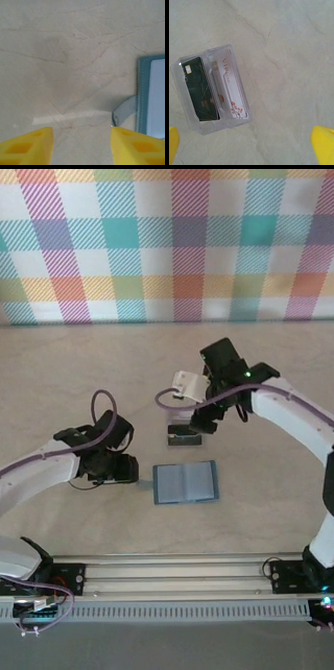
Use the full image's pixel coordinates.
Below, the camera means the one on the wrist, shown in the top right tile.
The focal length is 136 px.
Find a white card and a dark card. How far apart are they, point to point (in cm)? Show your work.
White card: at (232, 87), depth ≈ 17.7 cm
Dark card: at (201, 89), depth ≈ 18.4 cm
Difference in the image plane ≈ 4.3 cm
Depth difference = 18.4 − 17.7 = 0.7 cm
Distance = √(difference in the image plane² + depth difference²) = √(4.3² + 0.7²) = 4.4 cm
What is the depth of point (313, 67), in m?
0.289
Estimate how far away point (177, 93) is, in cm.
20.5
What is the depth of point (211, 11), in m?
0.223
